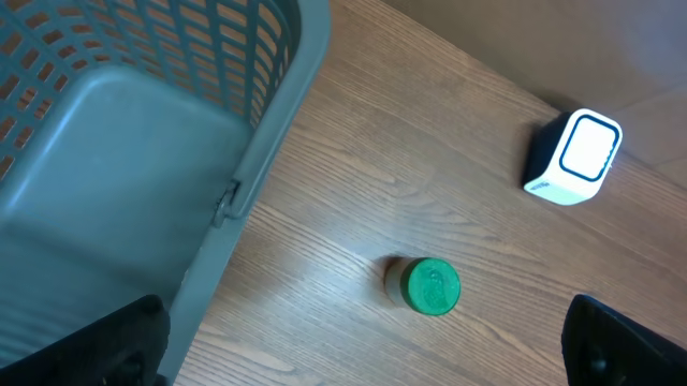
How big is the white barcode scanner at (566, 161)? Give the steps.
True size ≈ 13.8 cm
Edge pixels: (550, 199), (590, 110)
Size in the image = √((590 - 550)² + (199 - 110)²) = 98 px
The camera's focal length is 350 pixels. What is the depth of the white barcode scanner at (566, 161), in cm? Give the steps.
Distance = focal length · true size / size in the image = 350 · 13.8 / 98 = 49.3 cm
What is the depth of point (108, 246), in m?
0.410
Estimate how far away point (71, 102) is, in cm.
42.5
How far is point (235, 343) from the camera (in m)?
0.423
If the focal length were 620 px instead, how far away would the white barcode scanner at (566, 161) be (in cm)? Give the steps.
Distance = focal length · true size / size in the image = 620 · 13.8 / 98 = 87.3 cm
